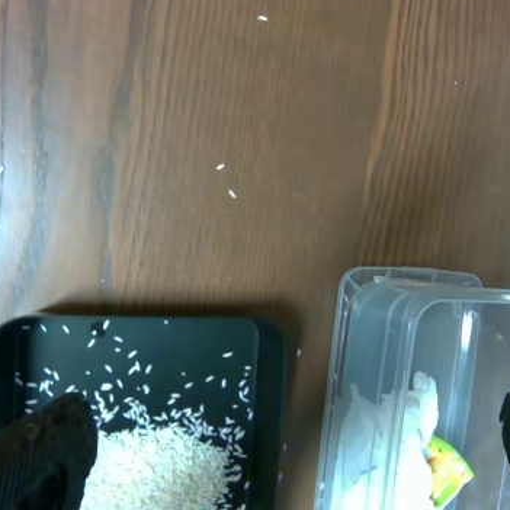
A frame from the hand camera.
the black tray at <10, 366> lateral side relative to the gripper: Left.
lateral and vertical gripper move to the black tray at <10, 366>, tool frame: Left 0.19 metres and down 0.13 metres.
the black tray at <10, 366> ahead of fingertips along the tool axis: 0.17 metres.
